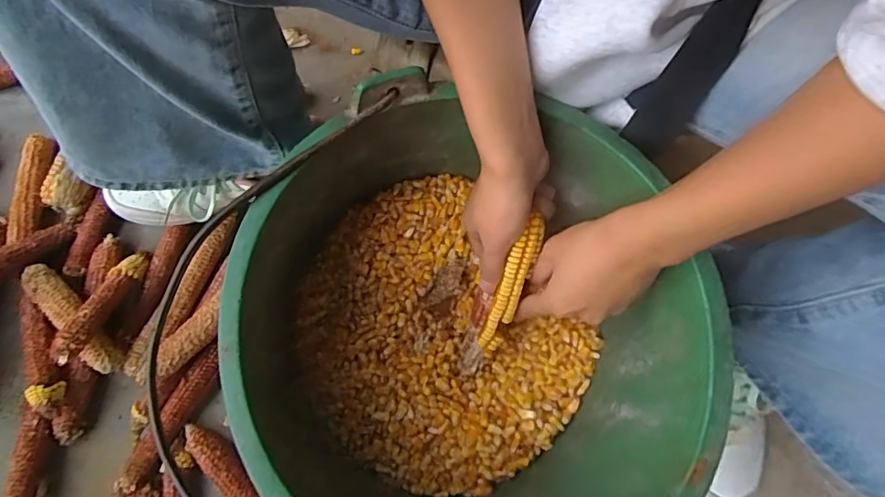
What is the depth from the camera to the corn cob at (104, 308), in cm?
49.6
